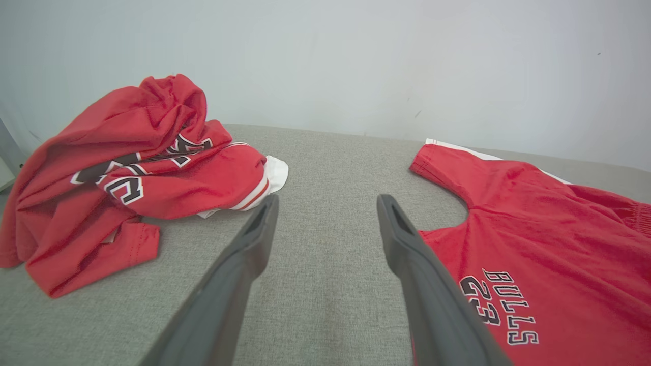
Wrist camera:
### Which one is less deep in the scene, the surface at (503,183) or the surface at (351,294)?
the surface at (351,294)

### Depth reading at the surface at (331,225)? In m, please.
0.239 m

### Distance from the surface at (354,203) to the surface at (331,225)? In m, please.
0.041 m

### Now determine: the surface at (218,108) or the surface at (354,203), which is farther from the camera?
the surface at (218,108)

